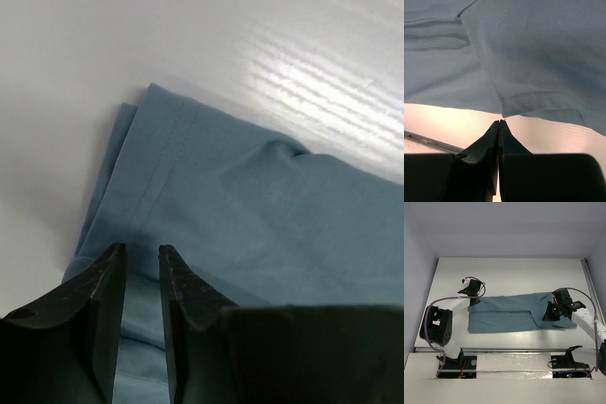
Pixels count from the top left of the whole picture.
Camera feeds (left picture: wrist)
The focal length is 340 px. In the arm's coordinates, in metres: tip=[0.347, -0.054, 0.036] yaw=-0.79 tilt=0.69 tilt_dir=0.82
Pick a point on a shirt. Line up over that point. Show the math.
Shirt: at (264, 209)
Going straight down, the gripper lands at: (143, 239)
Error right in the image ~ 0.057 m
Error up in the image ~ 0.015 m
Image right, in the arm's axes = (cos(yaw), sin(yaw)) = (cos(-0.79), sin(-0.79)) = (0.704, -0.710)
Image up, in the arm's axes = (-sin(yaw), cos(yaw)) = (0.710, 0.704)
Move = error right * image right + error up * image up = 0.057 * (0.704, -0.710) + 0.015 * (0.710, 0.704) = (0.051, -0.030) m
Target = tip + move = (0.347, -0.054) + (0.051, -0.030) = (0.398, -0.084) m
Length of the move = sqrt(0.051**2 + (-0.030)**2) = 0.059 m
Lined up to begin with (within 0.02 m)? 0.059 >= 0.02, so no
